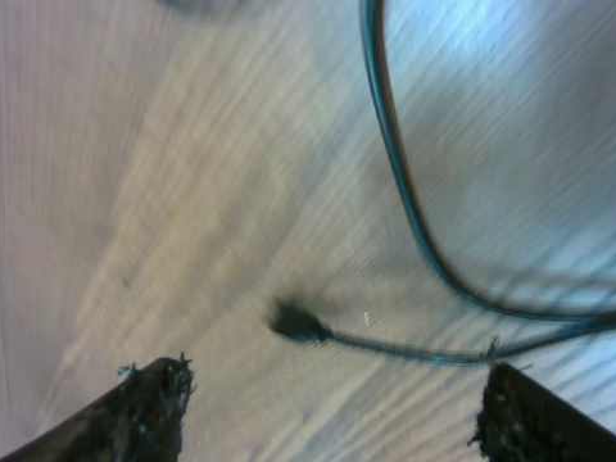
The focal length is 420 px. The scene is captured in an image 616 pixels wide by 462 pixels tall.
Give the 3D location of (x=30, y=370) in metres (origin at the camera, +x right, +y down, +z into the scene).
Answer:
(-0.268, 0.135, 0.423)

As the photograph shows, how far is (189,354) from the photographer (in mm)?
284

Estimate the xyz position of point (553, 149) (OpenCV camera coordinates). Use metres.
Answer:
(0.081, -0.027, 0.131)

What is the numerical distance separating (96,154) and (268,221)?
110 mm

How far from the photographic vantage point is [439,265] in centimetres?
16.9

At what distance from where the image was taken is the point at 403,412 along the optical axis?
21.7cm

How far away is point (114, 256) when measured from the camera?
0.894ft

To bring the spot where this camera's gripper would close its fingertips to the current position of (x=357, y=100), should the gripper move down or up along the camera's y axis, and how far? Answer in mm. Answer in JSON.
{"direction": "up", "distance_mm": 83}

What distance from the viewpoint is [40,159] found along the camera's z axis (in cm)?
26.3

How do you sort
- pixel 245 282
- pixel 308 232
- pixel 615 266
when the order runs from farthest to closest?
1. pixel 245 282
2. pixel 308 232
3. pixel 615 266

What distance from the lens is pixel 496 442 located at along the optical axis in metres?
0.09

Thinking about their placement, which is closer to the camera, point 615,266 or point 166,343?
point 615,266

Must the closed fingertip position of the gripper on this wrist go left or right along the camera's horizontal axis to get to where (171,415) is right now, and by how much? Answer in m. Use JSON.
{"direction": "left", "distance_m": 0.035}

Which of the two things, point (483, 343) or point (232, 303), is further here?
point (232, 303)

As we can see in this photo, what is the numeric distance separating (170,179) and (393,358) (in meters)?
0.14

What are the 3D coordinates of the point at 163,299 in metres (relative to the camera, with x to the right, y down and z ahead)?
(-0.090, 0.043, 0.269)

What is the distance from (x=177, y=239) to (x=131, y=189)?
37 millimetres

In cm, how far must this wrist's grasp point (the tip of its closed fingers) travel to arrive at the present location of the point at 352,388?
14.3

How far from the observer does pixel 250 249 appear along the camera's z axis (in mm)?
215

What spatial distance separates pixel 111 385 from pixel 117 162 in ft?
0.72

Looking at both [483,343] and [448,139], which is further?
[483,343]

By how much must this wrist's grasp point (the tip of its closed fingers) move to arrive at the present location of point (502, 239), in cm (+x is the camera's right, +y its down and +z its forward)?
(6.6, -3.1, 5.8)

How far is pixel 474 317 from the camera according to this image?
17.3 cm

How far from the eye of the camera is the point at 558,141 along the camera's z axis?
0.13 m

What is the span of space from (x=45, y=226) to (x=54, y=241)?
0.01 m

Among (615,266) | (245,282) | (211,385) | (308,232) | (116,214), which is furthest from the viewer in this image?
(211,385)

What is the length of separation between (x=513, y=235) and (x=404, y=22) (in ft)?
0.28
